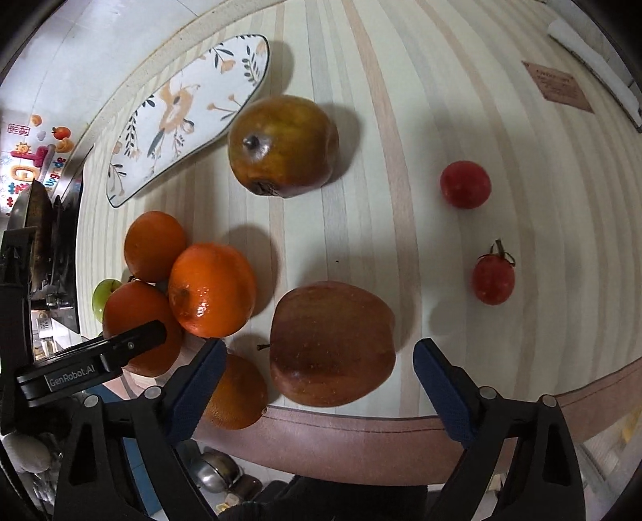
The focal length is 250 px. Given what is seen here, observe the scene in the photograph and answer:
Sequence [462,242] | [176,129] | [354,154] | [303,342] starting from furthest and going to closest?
[176,129] → [354,154] → [462,242] → [303,342]

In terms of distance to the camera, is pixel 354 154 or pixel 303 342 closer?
pixel 303 342

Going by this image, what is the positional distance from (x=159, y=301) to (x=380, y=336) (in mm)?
170

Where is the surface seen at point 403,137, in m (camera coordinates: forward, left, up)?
(0.138, -0.055, 0.088)

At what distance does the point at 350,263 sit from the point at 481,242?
0.272 ft

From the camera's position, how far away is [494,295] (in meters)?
0.10

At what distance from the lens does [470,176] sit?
0.11m

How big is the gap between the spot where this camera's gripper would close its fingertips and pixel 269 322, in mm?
55

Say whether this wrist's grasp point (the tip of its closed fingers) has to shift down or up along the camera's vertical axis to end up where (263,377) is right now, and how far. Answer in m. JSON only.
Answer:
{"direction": "down", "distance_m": 0.043}

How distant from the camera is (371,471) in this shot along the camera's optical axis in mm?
142

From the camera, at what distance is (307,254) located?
6.32 inches

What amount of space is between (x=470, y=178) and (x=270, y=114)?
0.350ft

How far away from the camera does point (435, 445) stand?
12.8 cm

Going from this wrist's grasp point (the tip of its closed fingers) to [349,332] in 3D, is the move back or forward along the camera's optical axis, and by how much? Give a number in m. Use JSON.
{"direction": "back", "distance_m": 0.029}

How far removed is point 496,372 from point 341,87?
0.23m

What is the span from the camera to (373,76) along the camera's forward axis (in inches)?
5.64

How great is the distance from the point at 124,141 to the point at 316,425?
0.41 meters

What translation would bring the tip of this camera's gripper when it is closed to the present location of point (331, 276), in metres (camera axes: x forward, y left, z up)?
(0.026, -0.007, 0.034)

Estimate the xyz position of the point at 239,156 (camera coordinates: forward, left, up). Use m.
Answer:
(0.112, 0.040, 0.059)

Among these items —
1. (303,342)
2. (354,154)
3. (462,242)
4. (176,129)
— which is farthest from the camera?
(176,129)

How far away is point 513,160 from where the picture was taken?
0.11 m

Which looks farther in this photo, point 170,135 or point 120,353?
point 170,135

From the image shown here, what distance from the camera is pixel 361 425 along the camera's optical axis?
0.15 m

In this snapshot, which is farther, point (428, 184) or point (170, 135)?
point (170, 135)

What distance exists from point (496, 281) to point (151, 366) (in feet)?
0.79

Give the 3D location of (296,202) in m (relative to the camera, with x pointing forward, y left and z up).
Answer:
(0.163, 0.015, 0.047)

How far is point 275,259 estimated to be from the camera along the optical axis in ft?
0.55
